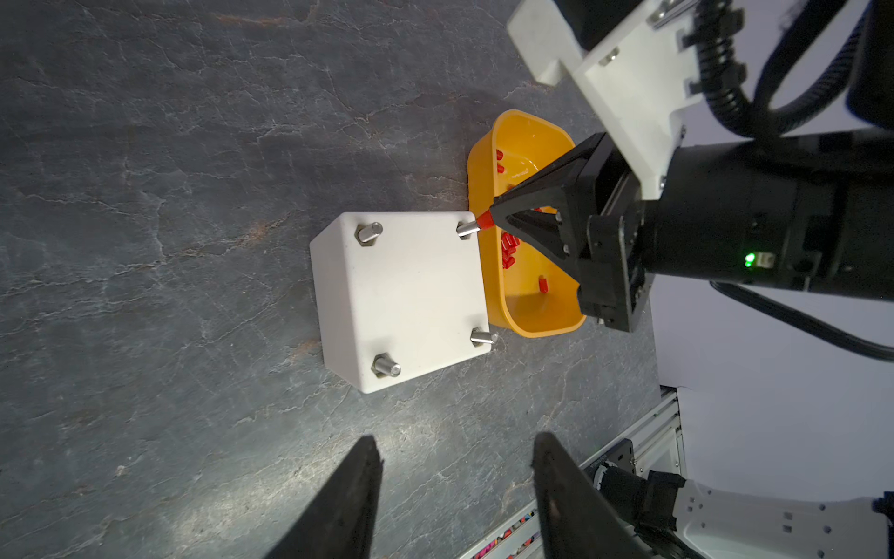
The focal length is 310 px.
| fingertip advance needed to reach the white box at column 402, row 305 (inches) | 4.6 |
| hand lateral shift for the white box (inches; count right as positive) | -1.3 |
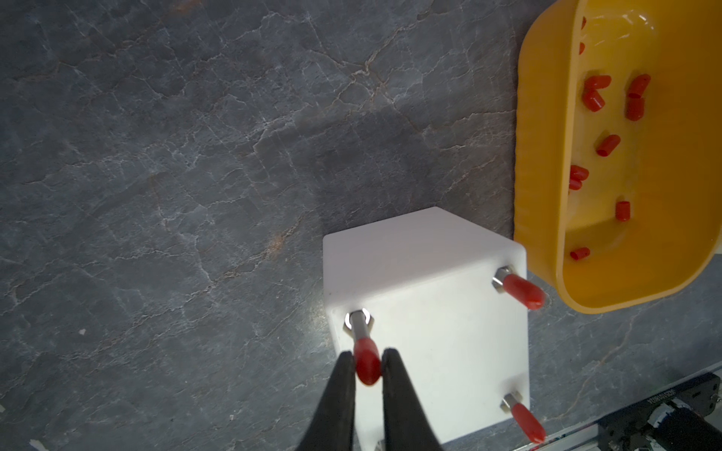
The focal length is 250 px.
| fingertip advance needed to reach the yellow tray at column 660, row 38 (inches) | 8.1 |
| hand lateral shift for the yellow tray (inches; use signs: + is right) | +10.3 |
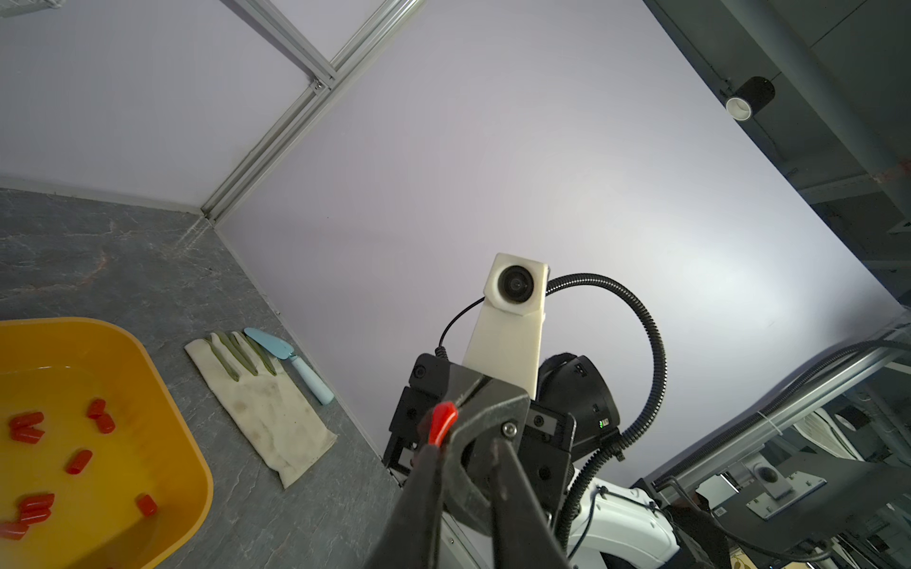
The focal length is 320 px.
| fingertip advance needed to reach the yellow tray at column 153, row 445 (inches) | 6.8 |
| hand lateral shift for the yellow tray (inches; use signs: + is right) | -13.1 |
